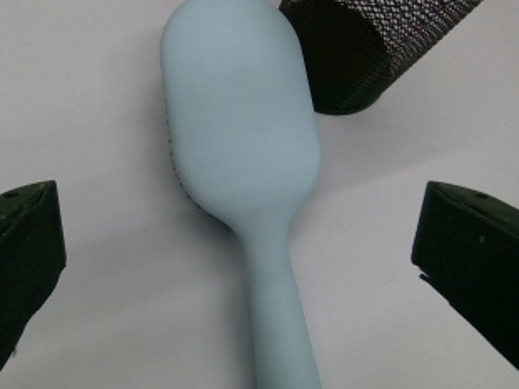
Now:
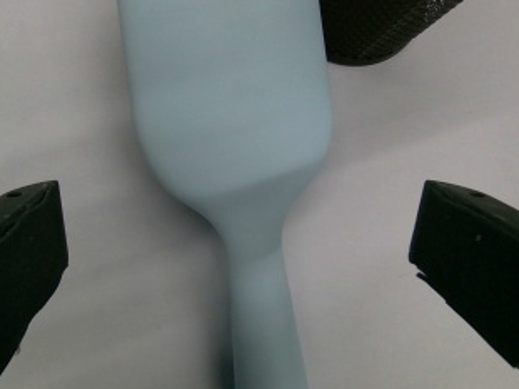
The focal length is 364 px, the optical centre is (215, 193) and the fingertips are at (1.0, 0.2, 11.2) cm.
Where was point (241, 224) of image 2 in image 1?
[255, 228]
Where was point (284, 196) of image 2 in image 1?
[288, 203]
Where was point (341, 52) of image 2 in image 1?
[326, 104]
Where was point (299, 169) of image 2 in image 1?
[298, 181]
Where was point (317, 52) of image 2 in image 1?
[306, 96]
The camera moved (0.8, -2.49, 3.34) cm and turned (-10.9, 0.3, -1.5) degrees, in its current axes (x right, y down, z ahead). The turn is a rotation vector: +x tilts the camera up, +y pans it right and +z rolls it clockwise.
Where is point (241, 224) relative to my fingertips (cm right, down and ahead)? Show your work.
Same point in image 1: (255, 228)
Lens distortion: small
With the camera's turn undone = (255, 228) rotated by (10.9, -0.3, 1.5) degrees = (253, 160)
Disparity in y = 160 - 224 = -64 px
Pixels from centre = 160 - 193 = -33 px
Depth = (focal length * move down - pixels from centre * move ahead) / disparity = (364 * (-2.49) - (-33) * 3.34) / (-64) = (-906.36 - (-110.22)) / (-64) = -796.14 / (-64) = 12.4 cm
Right of the camera = (x - centre x) * depth / focal length = (241 - 215) * 12.4 / 364 = 0.9 cm
Down from the camera = (y - centre y) * depth / focal length = (224 - 193) * 12.4 / 364 = 1.1 cm
From the fingertips = (right, down, depth) - fingertips = (0.9, 1.1, 12.4) - (1.0, 0.2, 11.2) = (-0.1, 0.9, 1.2) cm
Between the fingers? maybe
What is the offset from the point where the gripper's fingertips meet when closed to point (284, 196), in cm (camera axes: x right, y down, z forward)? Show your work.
Same point in image 1: (288, 203)
Lens distortion: small
With the camera's turn undone = (288, 203) rotated by (10.9, -0.3, 1.5) degrees = (288, 135)
Disparity in y = 135 - 196 = -61 px
Pixels from centre = 135 - 193 = -58 px
Depth = (focal length * move down - pixels from centre * move ahead) / disparity = (364 * (-2.49) - (-58) * 3.34) / (-61) = (-906.36 - (-193.72)) / (-61) = -712.64 / (-61) = 11.7 cm
Right of the camera = (x - centre x) * depth / focal length = (284 - 215) * 11.7 / 364 = 2.2 cm
Down from the camera = (y - centre y) * depth / focal length = (196 - 193) * 11.7 / 364 = 0.1 cm
From the fingertips = (right, down, depth) - fingertips = (2.2, 0.1, 11.7) - (1.0, 0.2, 11.2) = (1.2, -0.1, 0.5) cm
Between the fingers? maybe
